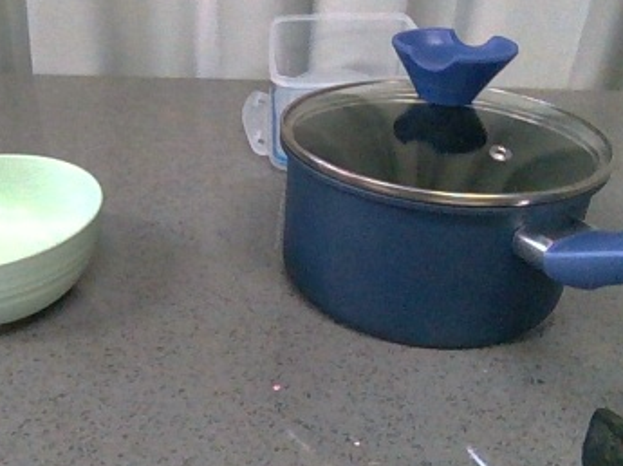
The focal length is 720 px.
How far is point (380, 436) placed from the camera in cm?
32.1

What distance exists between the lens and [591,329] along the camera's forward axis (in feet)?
1.339

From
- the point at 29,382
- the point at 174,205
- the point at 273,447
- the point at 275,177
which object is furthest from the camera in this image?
the point at 275,177

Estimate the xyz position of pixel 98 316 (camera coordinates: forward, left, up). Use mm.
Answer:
(384, 117, -46)

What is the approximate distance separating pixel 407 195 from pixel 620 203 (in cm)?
28.8

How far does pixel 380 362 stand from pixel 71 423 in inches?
6.10

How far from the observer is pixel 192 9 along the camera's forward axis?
2.518ft

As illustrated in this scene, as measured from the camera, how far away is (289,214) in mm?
409

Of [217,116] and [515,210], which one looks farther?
[217,116]

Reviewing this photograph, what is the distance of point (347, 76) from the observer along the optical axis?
76.0cm

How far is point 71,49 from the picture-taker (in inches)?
30.33

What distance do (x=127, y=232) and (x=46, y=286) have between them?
0.122 m

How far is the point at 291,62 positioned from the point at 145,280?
398 millimetres

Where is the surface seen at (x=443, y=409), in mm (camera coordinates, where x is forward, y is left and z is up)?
(341, -60, -82)

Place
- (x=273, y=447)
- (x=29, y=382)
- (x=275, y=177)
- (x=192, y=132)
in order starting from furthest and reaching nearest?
(x=192, y=132), (x=275, y=177), (x=29, y=382), (x=273, y=447)

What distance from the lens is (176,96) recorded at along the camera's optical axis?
0.722 metres

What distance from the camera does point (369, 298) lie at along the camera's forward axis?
0.374 meters

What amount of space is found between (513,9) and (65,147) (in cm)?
47.0

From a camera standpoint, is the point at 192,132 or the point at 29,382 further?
the point at 192,132

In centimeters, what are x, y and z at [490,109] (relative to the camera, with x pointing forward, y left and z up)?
(42.7, -10.0, 7.0)

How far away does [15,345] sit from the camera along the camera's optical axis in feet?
1.168

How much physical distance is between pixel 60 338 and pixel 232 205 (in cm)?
18.5

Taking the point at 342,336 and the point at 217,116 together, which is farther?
the point at 217,116
